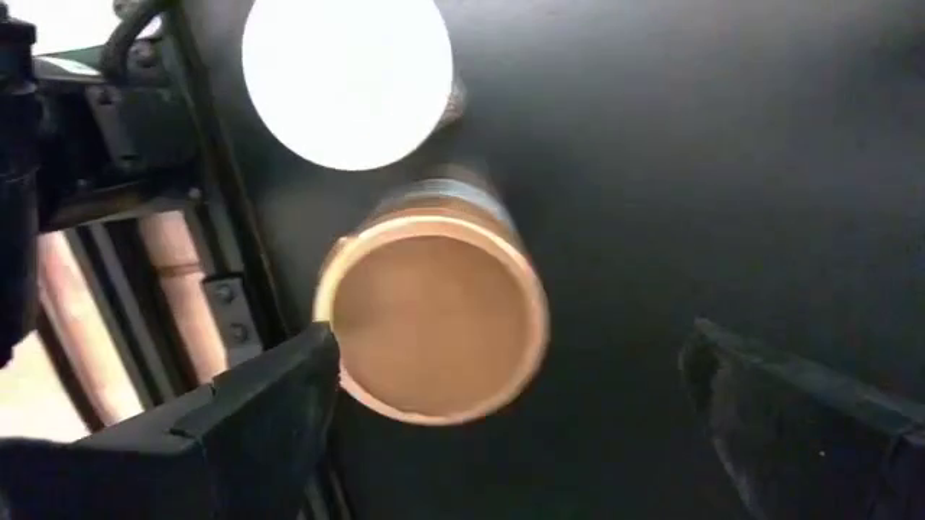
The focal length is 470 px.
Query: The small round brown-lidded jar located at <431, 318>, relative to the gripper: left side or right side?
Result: Left
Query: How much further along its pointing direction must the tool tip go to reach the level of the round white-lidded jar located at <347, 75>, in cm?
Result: 1.6 cm
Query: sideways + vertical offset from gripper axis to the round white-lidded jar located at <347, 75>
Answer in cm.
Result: Left by 3.7 cm, up by 6.0 cm
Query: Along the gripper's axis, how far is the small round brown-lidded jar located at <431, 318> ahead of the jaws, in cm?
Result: 1.0 cm
